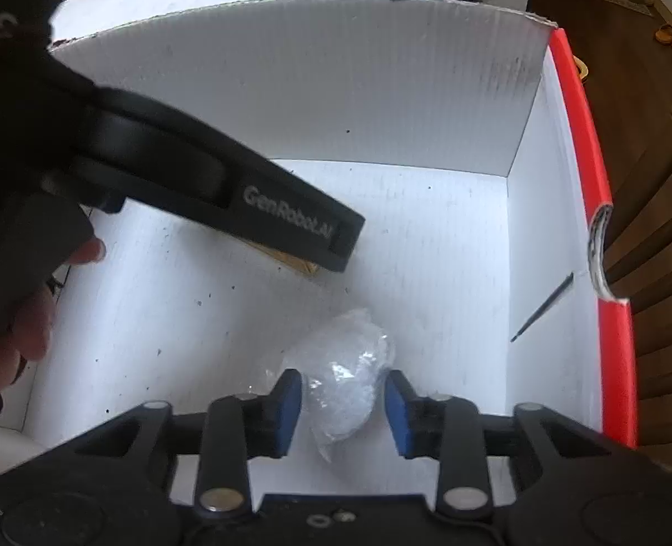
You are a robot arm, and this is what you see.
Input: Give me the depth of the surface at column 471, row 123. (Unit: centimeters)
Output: around 19.6 cm
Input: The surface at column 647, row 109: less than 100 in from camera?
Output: yes
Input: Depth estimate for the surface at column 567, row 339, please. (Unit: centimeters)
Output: around 11.4 cm
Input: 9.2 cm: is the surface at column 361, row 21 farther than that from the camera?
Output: yes
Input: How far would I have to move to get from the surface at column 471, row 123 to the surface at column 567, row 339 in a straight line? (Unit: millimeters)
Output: around 128 mm
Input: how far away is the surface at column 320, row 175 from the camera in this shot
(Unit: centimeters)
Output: around 24.1 cm
